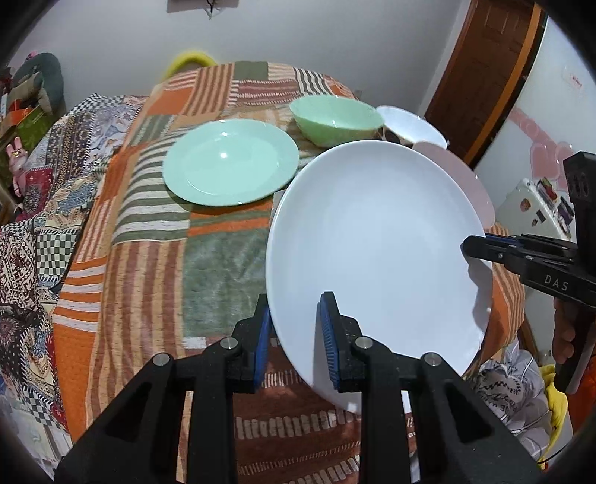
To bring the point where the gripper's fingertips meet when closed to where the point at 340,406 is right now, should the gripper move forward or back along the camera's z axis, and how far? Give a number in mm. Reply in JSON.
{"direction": "back", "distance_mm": 34}

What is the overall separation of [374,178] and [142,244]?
0.232 m

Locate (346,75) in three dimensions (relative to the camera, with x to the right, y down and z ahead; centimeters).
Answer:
(37.0, -127.7, 140.9)

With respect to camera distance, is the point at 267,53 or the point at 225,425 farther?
the point at 267,53

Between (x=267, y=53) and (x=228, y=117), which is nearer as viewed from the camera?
(x=228, y=117)

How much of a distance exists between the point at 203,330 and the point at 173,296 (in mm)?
43

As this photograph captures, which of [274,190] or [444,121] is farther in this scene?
[444,121]

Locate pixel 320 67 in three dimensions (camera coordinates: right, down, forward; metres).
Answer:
(0.157, -1.245, 1.297)

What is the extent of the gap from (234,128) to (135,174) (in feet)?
0.562

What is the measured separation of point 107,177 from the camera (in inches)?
11.93

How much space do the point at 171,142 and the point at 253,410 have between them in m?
0.371

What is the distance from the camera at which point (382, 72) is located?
1433 mm

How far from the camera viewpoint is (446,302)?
0.148m

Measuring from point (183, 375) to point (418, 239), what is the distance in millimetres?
172

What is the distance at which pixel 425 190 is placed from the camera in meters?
0.166

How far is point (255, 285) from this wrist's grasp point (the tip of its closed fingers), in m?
0.078

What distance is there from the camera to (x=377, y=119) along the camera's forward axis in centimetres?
30.7

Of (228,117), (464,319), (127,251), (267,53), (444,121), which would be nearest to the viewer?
(464,319)

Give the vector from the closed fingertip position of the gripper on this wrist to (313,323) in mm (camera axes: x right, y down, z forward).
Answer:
(8, 9, -14)

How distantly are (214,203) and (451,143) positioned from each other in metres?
2.244

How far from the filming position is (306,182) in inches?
5.28

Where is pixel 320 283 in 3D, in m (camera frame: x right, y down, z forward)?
(0.012, 0.024, 0.128)

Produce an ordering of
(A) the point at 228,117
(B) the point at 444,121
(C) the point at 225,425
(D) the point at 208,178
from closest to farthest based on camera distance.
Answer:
(C) the point at 225,425, (D) the point at 208,178, (A) the point at 228,117, (B) the point at 444,121

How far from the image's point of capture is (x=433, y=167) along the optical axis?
164 mm

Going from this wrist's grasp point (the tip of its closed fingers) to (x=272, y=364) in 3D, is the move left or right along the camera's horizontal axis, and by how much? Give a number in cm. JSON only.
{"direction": "left", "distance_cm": 2.0}

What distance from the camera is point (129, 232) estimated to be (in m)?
0.207

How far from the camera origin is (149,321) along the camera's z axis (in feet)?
0.540
